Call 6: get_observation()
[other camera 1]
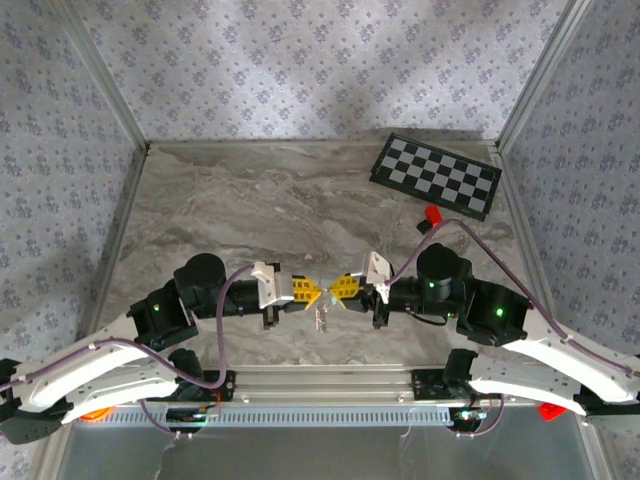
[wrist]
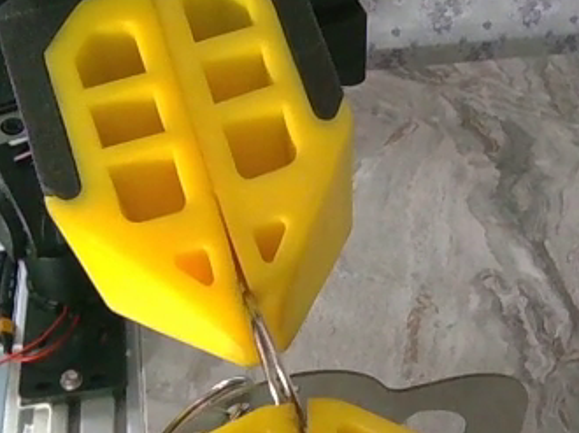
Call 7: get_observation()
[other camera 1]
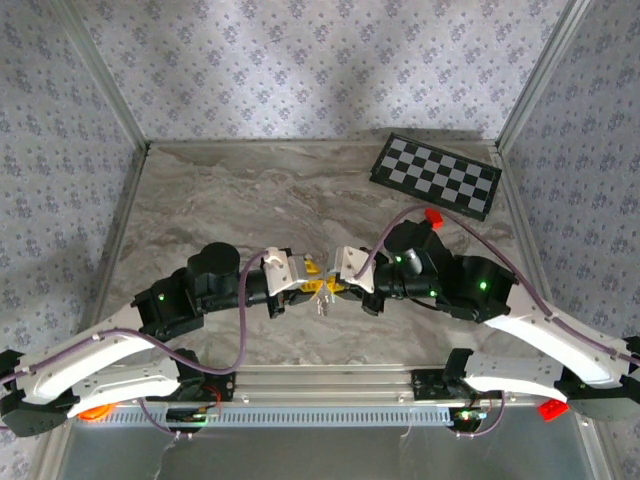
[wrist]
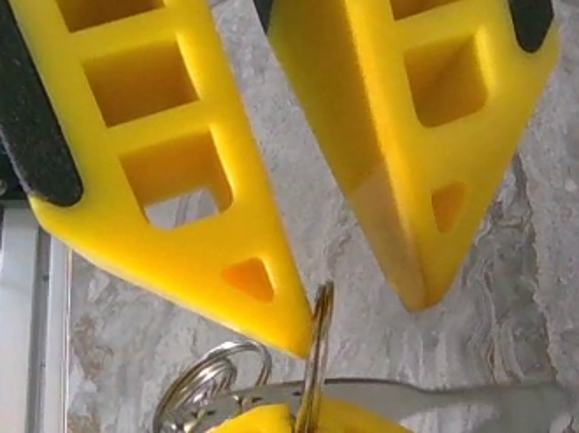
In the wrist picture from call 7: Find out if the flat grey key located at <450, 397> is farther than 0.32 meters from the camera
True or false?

true

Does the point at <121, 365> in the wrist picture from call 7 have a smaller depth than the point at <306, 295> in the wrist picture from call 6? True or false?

false

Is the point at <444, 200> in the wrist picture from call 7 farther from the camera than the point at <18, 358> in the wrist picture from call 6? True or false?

false

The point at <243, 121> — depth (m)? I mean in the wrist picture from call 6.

0.110 meters

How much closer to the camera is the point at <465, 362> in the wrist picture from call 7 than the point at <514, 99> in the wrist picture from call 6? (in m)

0.288 meters

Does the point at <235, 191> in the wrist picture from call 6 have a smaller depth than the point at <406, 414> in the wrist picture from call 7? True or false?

true

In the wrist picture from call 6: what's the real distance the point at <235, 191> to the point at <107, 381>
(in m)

0.395 meters

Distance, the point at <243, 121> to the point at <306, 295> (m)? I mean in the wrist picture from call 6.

0.030 meters

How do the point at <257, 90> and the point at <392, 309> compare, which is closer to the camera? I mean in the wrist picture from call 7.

the point at <392, 309>

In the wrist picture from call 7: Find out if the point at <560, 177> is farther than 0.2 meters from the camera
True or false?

true

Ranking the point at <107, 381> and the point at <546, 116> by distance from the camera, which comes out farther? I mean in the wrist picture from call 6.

the point at <546, 116>

